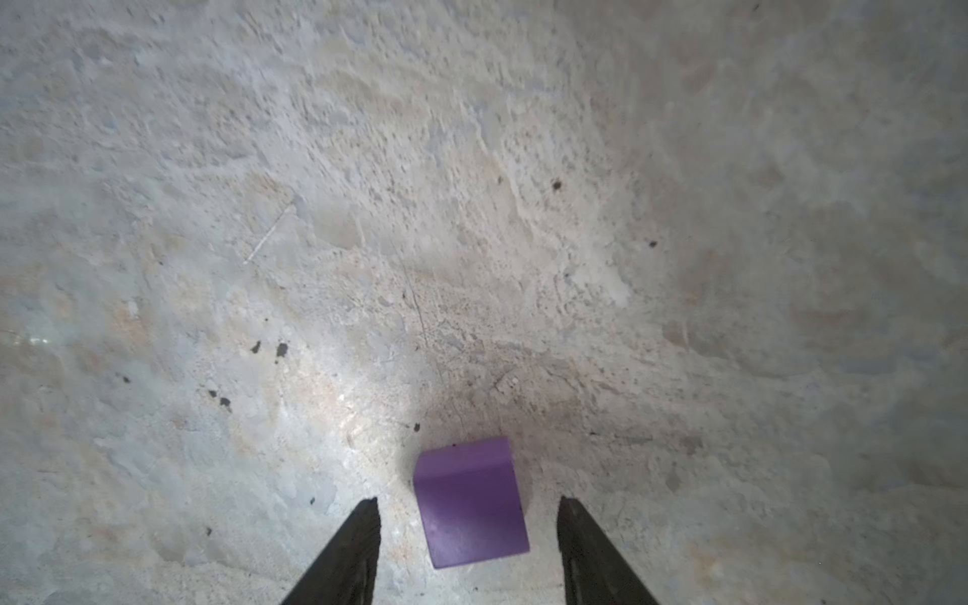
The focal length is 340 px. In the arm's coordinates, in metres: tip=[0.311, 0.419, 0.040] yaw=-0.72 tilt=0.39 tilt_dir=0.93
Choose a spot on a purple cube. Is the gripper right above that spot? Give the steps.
Purple cube: pixel (472, 503)
Spot straight below the gripper: (462, 509)
Gap right in the image: about 0.002 m
Gap up in the image: about 0.002 m
Image right, in the arm's axes = (cos(yaw), sin(yaw)) = (cos(-0.72), sin(-0.72)) = (0.752, -0.659)
Image up, in the arm's axes = (-sin(yaw), cos(yaw)) = (0.659, 0.752)
Move = gap right * image right + gap up * image up = 0.002 * (0.752, -0.659) + 0.002 * (0.659, 0.752) = (0.003, 0.000) m
New position = tip + move = (0.311, 0.419) + (0.003, 0.000) = (0.314, 0.419) m
Distance to move = sqrt(0.003^2 + 0.000^2) = 0.003 m
Lined up (within 0.02 m)? 0.003 < 0.02, so yes
